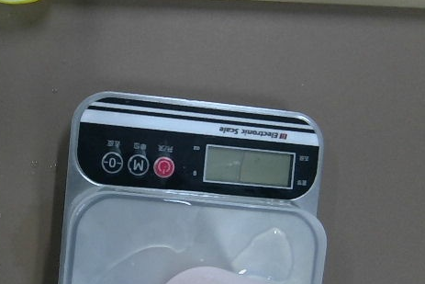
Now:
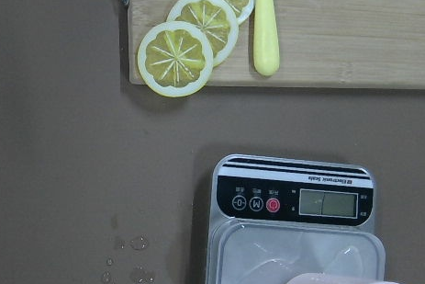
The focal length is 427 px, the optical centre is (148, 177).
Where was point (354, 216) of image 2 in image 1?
[288, 186]
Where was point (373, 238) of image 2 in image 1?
[309, 218]
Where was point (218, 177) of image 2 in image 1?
[81, 125]
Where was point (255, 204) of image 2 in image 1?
[137, 165]
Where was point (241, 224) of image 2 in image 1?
[106, 194]
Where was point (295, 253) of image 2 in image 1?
[187, 237]
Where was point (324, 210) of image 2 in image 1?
[242, 175]
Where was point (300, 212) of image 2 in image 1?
[205, 179]
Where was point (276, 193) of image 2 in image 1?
[170, 150]
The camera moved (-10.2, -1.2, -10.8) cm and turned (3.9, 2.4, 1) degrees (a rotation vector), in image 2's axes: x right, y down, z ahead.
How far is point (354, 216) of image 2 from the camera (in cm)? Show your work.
In image 1: (288, 186)
Lens distortion: small
With the camera's turn undone = (288, 186) rotated by (-3.9, -2.4, -1) degrees = (269, 213)
Parallax in x = 269 - 354 = -85 px
Pixels from centre = 269 - 148 = 121 px
Depth = (focal length * move right - pixels from centre * move ahead) / parallax = (427 * (-10.2) - 121 * (-10.8)) / (-85) = (-4355.4 - (-1306.8)) / (-85) = -3048.6 / (-85) = 35.9 cm
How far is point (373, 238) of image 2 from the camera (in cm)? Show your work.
In image 1: (309, 218)
Lens distortion: small
With the camera's turn undone = (309, 218) rotated by (-3.9, -2.4, -1) degrees = (291, 244)
Parallax in x = 291 - 373 = -82 px
Pixels from centre = 291 - 148 = 143 px
Depth = (focal length * move right - pixels from centre * move ahead) / parallax = (427 * (-10.2) - 143 * (-10.8)) / (-82) = (-4355.4 - (-1544.4)) / (-82) = -2811 / (-82) = 34.3 cm
